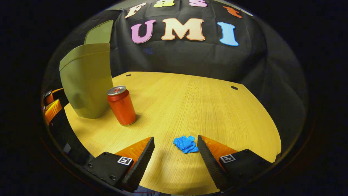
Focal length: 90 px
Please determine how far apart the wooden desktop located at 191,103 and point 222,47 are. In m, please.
Approx. 0.587m

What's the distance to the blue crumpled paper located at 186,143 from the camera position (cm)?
Approx. 15.2cm

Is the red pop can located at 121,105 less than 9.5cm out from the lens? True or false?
False

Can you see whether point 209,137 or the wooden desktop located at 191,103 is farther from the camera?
The wooden desktop located at 191,103

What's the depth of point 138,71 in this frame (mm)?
Approx. 858mm

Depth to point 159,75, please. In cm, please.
Approx. 66.0cm

